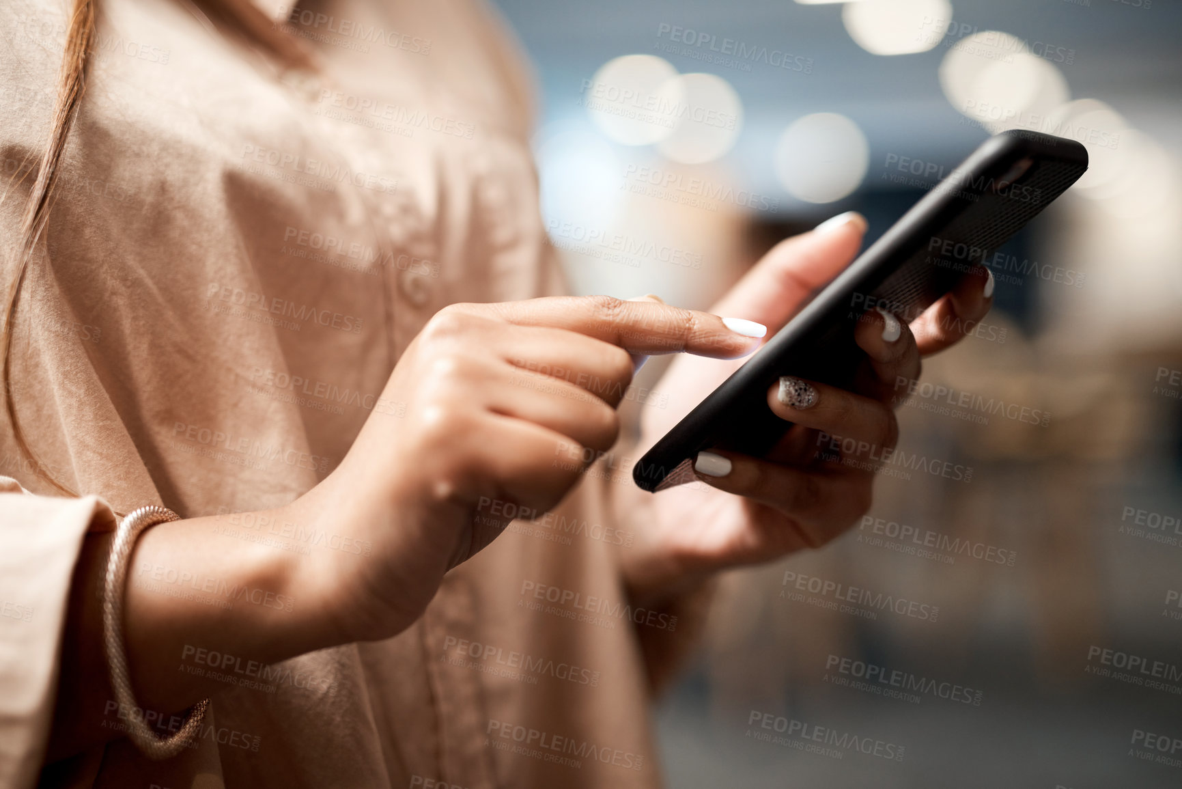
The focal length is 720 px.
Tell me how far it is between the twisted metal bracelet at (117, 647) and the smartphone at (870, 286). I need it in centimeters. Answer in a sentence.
Going straight from the twisted metal bracelet at (117, 647) to the smartphone at (870, 286) covers 21.6 cm.

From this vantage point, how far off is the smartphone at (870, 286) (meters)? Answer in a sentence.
In camera coordinates, the smartphone at (870, 286) has a depth of 0.201 m.

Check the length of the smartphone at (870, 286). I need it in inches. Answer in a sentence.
Based on the photo, the length of the smartphone at (870, 286) is estimated at 6.3 in.

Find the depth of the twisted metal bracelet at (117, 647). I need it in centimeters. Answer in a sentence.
The camera sees the twisted metal bracelet at (117, 647) at a depth of 17.6 cm.

